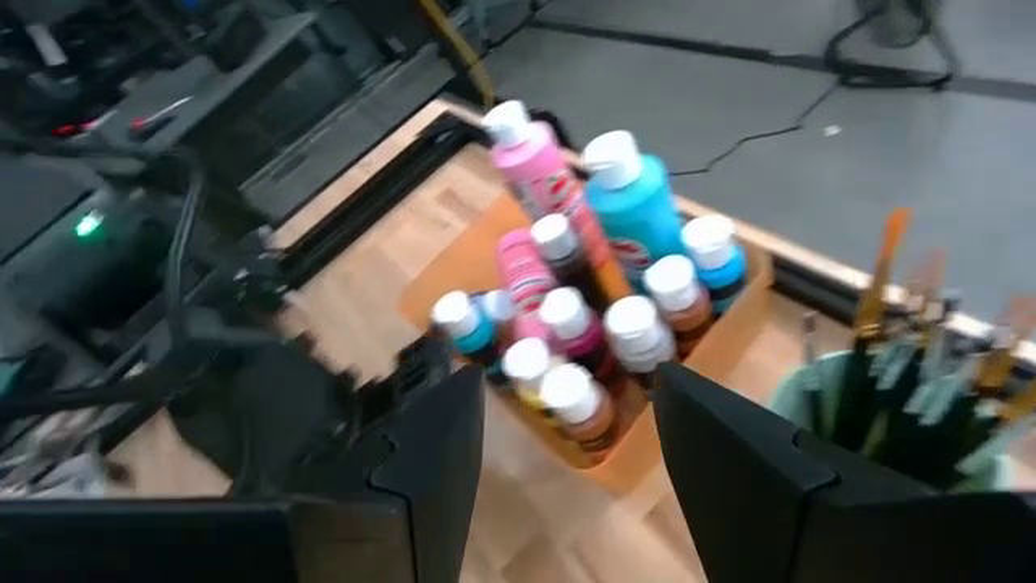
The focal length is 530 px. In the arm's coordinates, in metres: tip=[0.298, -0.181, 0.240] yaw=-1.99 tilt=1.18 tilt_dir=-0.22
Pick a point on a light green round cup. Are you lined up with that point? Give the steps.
Light green round cup: pixel (994, 478)
Spot straight below the gripper: below the picture
Offset right in the picture ≈ 0.104 m
Offset up in the picture ≈ 0.022 m
Picture right, in the arm's axes = (cos(yaw), sin(yaw)) = (cos(-1.99), sin(-1.99)) = (-0.407, -0.913)
Picture up, in the arm's axes = (-sin(yaw), cos(yaw)) = (0.913, -0.407)
Move = offset right * picture right + offset up * picture up = 0.104 * (-0.407, -0.913) + 0.022 * (0.913, -0.407) = (-0.022, -0.104) m
Goal = tip + move = (0.298, -0.181) + (-0.022, -0.104) = (0.276, -0.285) m
Distance to move = sqrt((-0.022)^2 + (-0.104)^2) = 0.106 m
Lined up (within 0.02 m)? 0.106 >= 0.02, so no
